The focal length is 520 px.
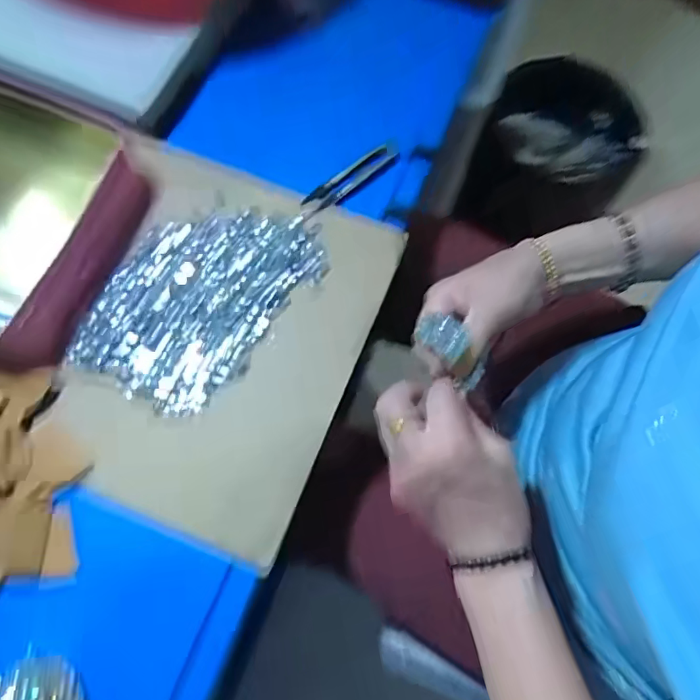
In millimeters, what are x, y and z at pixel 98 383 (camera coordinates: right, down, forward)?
(-193, 26, 396)

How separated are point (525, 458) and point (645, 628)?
0.186m

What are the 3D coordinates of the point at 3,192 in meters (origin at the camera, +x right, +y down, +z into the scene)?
(-0.346, -0.157, 0.515)

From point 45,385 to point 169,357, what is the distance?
3.54 inches

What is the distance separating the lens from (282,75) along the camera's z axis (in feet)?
1.841

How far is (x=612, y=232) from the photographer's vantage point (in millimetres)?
379

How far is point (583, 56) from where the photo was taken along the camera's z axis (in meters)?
1.077

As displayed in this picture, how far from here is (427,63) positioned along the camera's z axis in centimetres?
74.9

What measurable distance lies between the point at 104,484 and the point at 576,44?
1.175 metres

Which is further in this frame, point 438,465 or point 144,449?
point 144,449

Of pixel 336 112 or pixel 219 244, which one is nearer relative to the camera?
pixel 219 244

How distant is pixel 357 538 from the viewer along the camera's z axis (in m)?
0.504

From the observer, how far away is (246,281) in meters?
0.409

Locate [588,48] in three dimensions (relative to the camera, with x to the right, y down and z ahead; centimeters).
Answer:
(49.5, -62.6, 107.4)

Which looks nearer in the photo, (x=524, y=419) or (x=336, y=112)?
(x=524, y=419)

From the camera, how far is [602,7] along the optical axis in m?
1.061

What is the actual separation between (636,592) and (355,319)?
11.61 inches

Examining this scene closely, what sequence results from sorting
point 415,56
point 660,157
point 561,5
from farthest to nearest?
point 660,157 > point 561,5 > point 415,56

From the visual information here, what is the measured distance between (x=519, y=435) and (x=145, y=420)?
11.54 inches

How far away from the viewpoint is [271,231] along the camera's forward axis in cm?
43.1

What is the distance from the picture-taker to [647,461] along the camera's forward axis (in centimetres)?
23.5

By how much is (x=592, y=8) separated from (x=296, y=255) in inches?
40.23

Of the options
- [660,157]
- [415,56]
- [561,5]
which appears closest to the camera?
[415,56]
